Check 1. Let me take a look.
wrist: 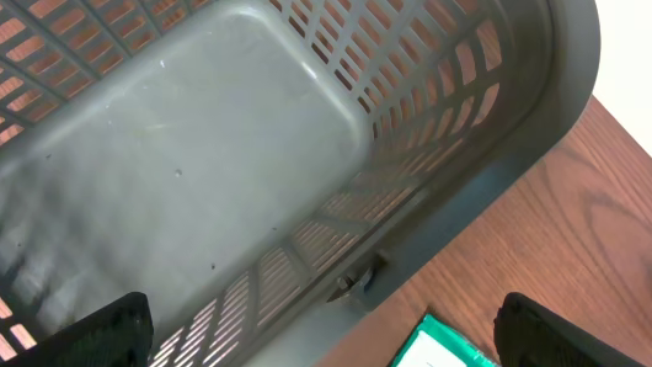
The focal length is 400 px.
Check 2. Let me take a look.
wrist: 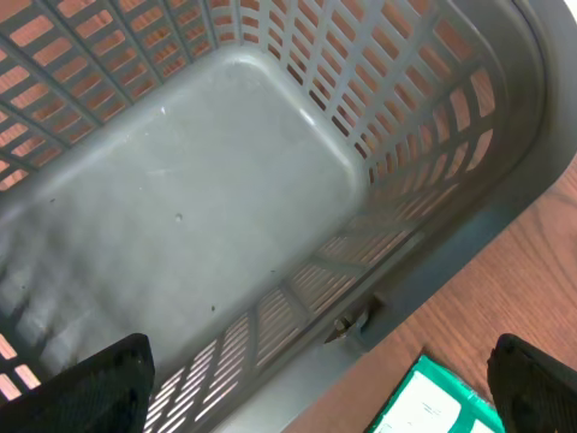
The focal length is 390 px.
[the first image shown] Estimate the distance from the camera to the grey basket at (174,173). 0.401 m
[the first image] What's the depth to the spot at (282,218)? 0.411 m
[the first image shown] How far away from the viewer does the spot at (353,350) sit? 0.417 m
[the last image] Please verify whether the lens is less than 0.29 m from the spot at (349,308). yes
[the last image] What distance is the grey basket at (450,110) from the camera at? 0.280 m
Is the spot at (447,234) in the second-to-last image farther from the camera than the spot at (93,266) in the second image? no
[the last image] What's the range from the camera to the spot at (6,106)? 0.315 m
